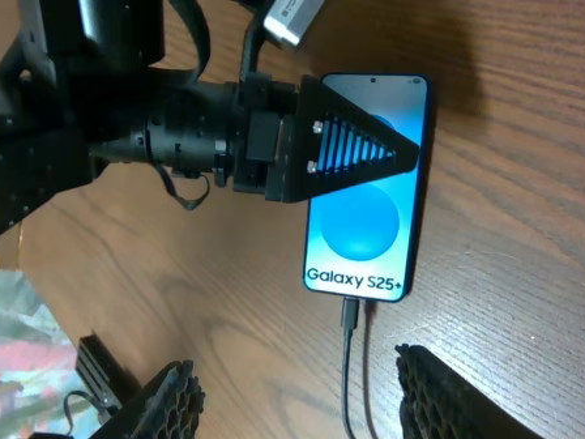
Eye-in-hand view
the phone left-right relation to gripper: right
